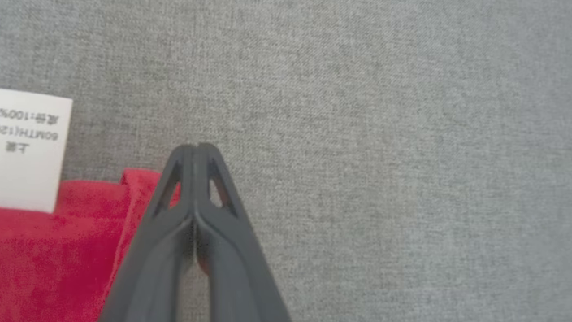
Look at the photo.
**Question:** Which of the spot at pixel [492, 311] and the spot at pixel [51, 206] is at the front, depth-wise?
**Answer:** The spot at pixel [51, 206].

**Question:** how far away is the label from the camera in this shot
Measure in millimetres. A rough figure will do. Answer 'missing' if you can't see it.
**Answer:** Around 104 millimetres.

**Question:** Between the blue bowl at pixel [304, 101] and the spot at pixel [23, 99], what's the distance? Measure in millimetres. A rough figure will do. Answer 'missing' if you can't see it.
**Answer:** missing

